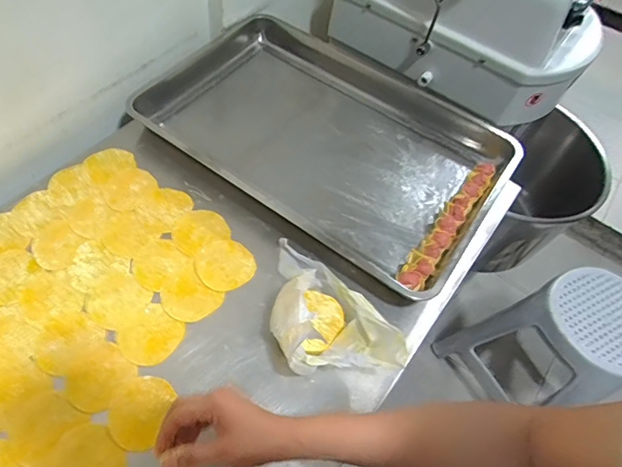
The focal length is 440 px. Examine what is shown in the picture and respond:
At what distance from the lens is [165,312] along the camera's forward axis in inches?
22.80

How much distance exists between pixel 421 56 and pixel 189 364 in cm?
77.4

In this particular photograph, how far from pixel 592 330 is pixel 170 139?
3.327 feet

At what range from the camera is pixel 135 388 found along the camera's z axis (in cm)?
52.1

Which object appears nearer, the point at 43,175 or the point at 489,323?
the point at 43,175

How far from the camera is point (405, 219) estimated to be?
0.736 meters

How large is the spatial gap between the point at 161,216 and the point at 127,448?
1.074 ft

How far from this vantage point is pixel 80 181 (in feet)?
2.227

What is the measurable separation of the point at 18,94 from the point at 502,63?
845 mm

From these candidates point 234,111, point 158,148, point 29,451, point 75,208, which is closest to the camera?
point 29,451

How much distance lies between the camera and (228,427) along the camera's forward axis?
15.42 inches

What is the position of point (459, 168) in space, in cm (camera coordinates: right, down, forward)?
(25.9, -11.4, 80.5)

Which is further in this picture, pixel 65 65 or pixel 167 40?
pixel 167 40

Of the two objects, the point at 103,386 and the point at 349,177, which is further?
the point at 349,177

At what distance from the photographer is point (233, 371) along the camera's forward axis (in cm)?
55.8

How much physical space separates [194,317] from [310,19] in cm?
84.4

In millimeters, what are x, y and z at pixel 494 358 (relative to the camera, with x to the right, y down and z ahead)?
(604, 417, 1520)

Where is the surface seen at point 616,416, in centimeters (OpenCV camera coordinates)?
(19.3, 11.7, 29.7)

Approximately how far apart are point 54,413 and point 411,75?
0.926m

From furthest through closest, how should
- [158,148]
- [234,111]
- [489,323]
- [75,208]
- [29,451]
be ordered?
1. [489,323]
2. [234,111]
3. [158,148]
4. [75,208]
5. [29,451]

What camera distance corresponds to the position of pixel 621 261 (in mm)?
1706

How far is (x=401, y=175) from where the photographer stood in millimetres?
791

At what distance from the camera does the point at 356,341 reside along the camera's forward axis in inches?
22.22
